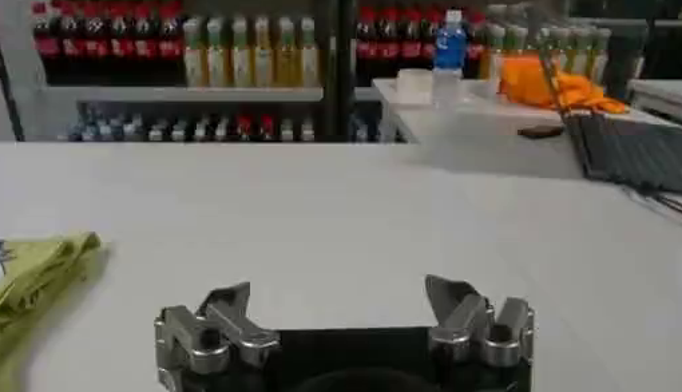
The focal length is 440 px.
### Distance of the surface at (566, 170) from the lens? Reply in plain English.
69.1 centimetres or so.

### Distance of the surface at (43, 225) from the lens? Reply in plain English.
47.6 centimetres or so.

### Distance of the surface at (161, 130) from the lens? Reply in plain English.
148.5 centimetres or so.

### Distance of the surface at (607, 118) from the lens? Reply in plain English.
90.4 centimetres or so.

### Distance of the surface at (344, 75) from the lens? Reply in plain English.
133.8 centimetres or so.

